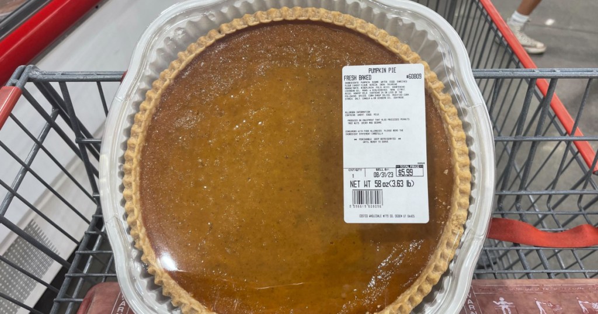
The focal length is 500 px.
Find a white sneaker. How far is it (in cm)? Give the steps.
Pixel: (526, 39)
Opposite edges: (507, 21), (543, 52)
Size in the image = sqrt((543 - 507)^2 + (52 - 21)^2) = 48 px
Actual size ≈ 24.0 cm
Distance = focal length * actual size / size in the image = 500 * 24.0 / 48 = 250.0 cm
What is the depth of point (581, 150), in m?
1.365
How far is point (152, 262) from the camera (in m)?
1.027
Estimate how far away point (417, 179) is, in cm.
98.7
